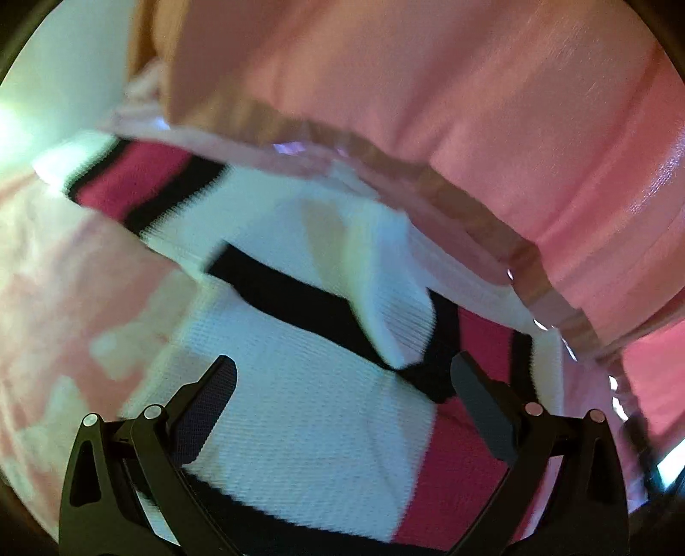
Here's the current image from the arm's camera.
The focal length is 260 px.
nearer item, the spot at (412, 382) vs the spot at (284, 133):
the spot at (412, 382)
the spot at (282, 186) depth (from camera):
11.5 inches
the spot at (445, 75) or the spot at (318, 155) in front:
the spot at (445, 75)
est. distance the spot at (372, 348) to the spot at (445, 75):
12.2 inches
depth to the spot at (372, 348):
8.9 inches
